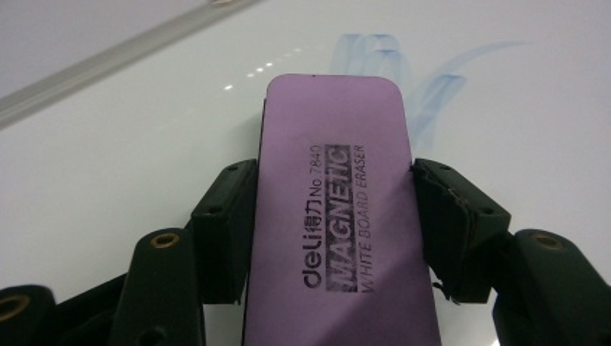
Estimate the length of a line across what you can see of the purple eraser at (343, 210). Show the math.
Physical size: about 4.4 cm
Endpoints: (257, 210), (417, 210)
Size in the image = 417 - 257 = 160 px
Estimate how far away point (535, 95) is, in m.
0.153
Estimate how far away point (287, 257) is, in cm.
7.9
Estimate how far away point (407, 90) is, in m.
0.154
